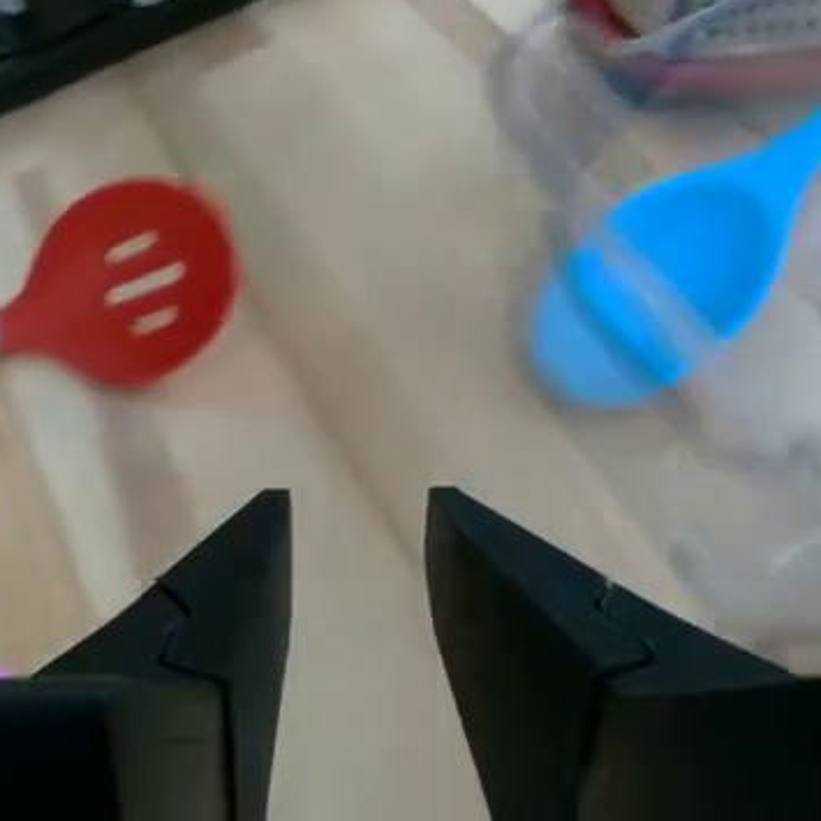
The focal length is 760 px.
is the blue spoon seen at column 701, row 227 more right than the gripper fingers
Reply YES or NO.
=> YES
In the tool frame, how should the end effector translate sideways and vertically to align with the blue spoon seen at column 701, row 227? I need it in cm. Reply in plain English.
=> To center the blue spoon seen at column 701, row 227 on the tool axis, the gripper moves 11.8 centimetres to the right and 2.4 centimetres up.
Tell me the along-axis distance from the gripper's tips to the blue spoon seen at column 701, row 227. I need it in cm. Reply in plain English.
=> The remaining forward travel before the fingers are even with the blue spoon seen at column 701, row 227 is 15.1 centimetres.
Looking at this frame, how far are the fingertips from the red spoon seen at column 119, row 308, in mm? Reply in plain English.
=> Measured at the fingertips, my distance to the red spoon seen at column 119, row 308 is 199 millimetres.
